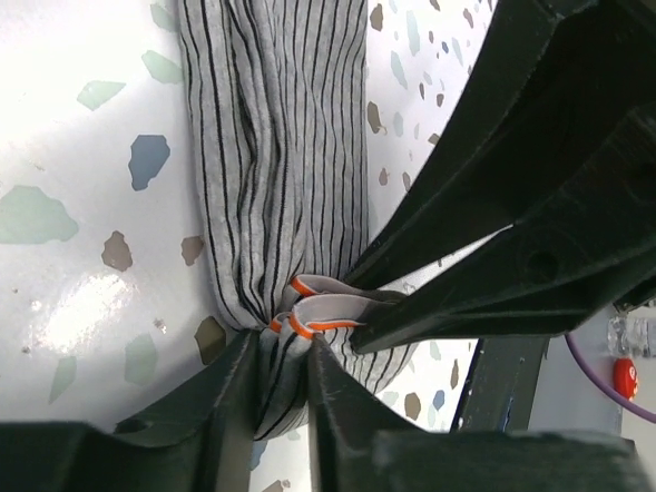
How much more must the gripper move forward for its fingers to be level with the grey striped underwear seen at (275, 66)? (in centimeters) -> Close to 8.1 centimeters.
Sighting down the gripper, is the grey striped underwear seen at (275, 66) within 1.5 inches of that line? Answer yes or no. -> No.
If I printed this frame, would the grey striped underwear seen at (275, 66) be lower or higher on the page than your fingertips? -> In the frame, the grey striped underwear seen at (275, 66) appears higher than the fingertips.
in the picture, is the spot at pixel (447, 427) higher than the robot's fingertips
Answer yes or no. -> No.
